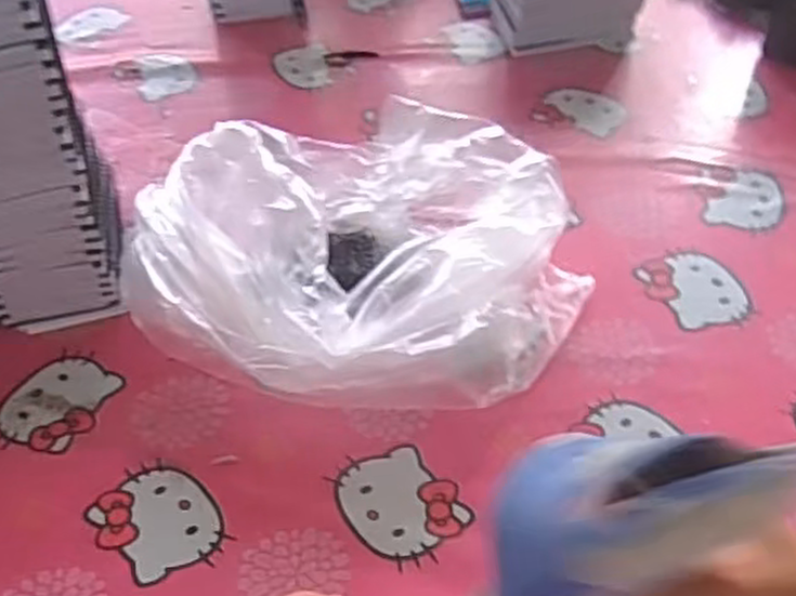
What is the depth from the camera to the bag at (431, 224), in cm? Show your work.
Edge pixels: (121, 281), (595, 281)
Real size across the line of sight ≈ 34.2 cm
Apparent size = 595 - 121 = 474 px
Focal length ≈ 840 px
Distance = focal length * real size / apparent size = 840 * 34.2 / 474 = 60.6 cm
